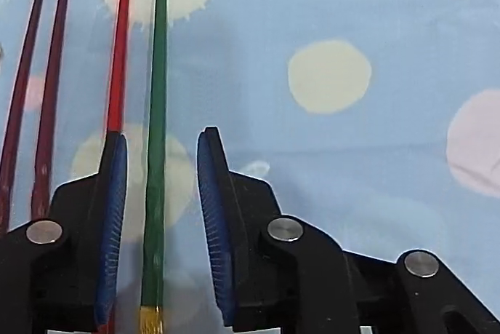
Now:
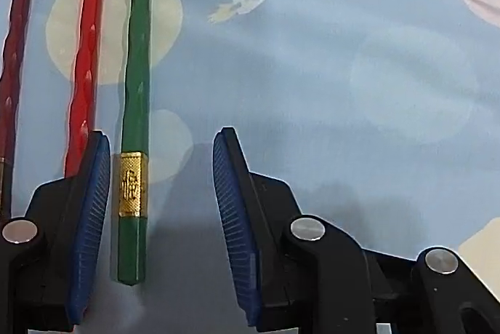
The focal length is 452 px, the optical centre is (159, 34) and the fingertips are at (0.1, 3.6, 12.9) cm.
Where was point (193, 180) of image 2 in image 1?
[202, 328]
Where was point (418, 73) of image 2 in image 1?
[399, 241]
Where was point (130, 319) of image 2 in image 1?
out of view
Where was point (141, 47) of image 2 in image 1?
[156, 216]
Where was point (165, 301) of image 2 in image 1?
out of view
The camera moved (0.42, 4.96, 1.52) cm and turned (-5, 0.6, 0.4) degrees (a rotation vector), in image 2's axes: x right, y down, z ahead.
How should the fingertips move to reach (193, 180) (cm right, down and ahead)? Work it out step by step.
Match in image 1: (202, 328)
Lens distortion: too large to triangulate
Estimated depth ~ 12.9 cm
Right of the camera = (x - centre x) * depth / focal length = (193 - 159) * 12.9 / 452 = 1.0 cm
Down from the camera = (y - centre y) * depth / focal length = (180 - 34) * 12.9 / 452 = 4.2 cm
Offset = (right, down, depth) - fingertips = (1.0, 4.2, 12.9) - (0.1, 3.6, 12.9) = (0.9, 0.6, 0.0) cm
If I closed now, would that point be between the fingertips? yes
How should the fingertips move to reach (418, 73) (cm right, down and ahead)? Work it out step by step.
Match in image 1: (399, 241)
Lens distortion: too large to triangulate
Estimated depth ~ 12.4 cm
Right of the camera ~ 8.1 cm
Down from the camera ~ 1.2 cm
Offset = (right, down, depth) - fingertips = (8.1, 1.2, 12.4) - (0.1, 3.6, 12.9) = (8.0, -2.4, -0.5) cm
If I closed now, would that point be between the fingertips? no
